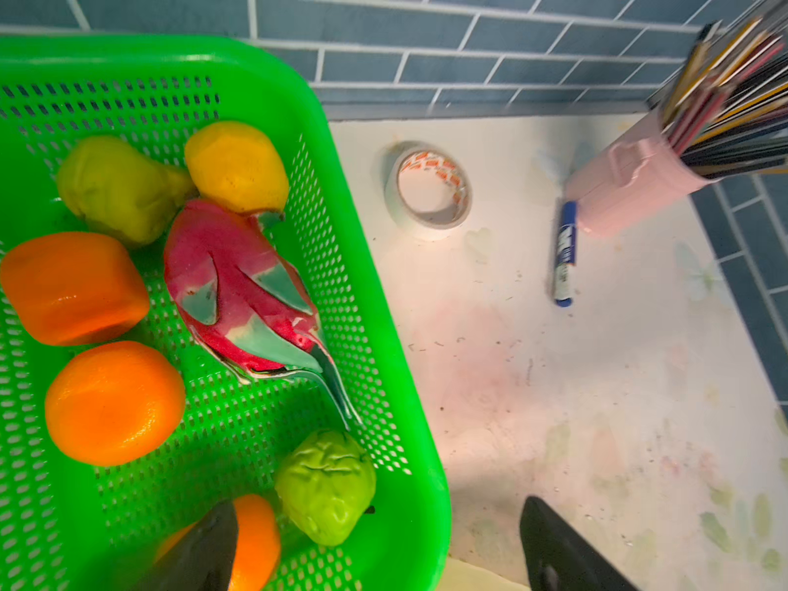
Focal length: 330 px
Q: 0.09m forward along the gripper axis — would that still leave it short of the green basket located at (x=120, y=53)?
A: Yes
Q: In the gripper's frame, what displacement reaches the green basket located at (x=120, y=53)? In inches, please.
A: It's 6.3in left, 5.4in up and 8.0in forward in the gripper's frame.
